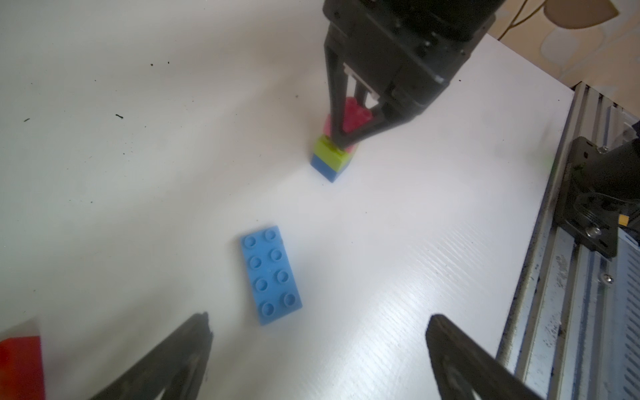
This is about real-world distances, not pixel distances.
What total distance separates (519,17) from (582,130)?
0.877ft

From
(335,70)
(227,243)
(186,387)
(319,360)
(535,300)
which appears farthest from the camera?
(535,300)

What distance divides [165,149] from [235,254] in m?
0.120

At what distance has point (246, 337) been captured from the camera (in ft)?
0.545

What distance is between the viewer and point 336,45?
122mm

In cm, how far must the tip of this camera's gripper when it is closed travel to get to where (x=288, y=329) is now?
9.3

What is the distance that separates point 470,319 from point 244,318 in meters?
0.200

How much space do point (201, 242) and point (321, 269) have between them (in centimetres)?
10.4

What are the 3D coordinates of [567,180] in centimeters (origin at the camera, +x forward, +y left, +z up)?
(30.2, -33.7, 2.3)

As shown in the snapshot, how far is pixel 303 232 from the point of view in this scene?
208mm

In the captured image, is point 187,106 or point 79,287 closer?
point 79,287

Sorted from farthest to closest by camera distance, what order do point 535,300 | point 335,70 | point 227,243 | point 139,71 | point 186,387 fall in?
1. point 139,71
2. point 535,300
3. point 227,243
4. point 335,70
5. point 186,387

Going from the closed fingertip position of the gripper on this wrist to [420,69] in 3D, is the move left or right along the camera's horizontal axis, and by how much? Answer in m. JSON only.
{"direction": "right", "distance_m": 0.044}

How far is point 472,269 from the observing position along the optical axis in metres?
0.227

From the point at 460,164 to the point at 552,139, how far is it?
0.202 meters

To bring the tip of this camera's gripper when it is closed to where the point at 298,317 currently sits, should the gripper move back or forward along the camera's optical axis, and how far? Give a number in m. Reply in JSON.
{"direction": "forward", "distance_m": 0.083}

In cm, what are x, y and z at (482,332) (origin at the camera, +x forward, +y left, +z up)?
(20.2, -14.8, -11.3)

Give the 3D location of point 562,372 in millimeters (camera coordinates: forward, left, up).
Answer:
(198, -217, -144)

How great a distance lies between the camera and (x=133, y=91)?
0.236 meters

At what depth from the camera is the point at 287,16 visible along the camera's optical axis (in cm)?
34.9

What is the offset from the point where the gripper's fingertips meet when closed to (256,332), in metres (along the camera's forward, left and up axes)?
(0.073, 0.047, -0.044)

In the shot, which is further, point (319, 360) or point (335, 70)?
point (319, 360)

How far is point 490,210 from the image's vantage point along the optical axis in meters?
0.264

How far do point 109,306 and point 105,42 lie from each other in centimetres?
27.6

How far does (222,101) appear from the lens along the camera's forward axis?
25.3cm

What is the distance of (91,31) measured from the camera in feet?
0.852
